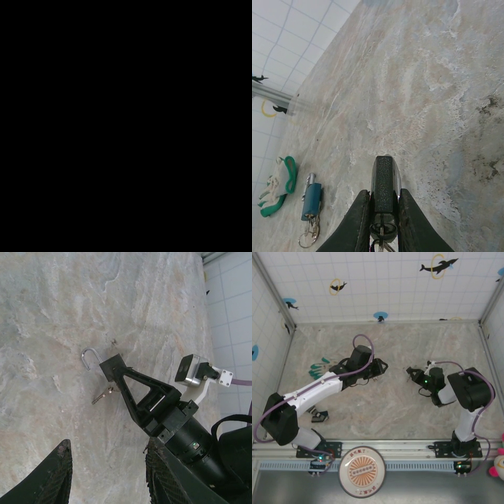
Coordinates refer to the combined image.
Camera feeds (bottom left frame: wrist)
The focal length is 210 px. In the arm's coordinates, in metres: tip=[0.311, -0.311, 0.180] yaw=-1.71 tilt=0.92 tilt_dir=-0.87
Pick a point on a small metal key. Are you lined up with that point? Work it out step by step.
Small metal key: pixel (104, 394)
Spot straight below the gripper: (5, 428)
Gap right in the picture ≈ 0.130 m
Gap up in the picture ≈ 0.042 m
Picture right, in the arm's axes = (cos(yaw), sin(yaw)) = (cos(-1.71), sin(-1.71)) = (-0.139, -0.990)
Picture up, in the arm's axes = (-sin(yaw), cos(yaw)) = (0.990, -0.139)
Move = gap right * picture right + gap up * picture up = 0.130 * (-0.139, -0.990) + 0.042 * (0.990, -0.139) = (0.024, -0.135) m
Target = tip + move = (0.311, -0.311) + (0.024, -0.135) = (0.335, -0.446) m
Length of the move = sqrt(0.024^2 + (-0.135)^2) = 0.137 m
Lined up (within 0.02 m)? 0.137 >= 0.02, so no
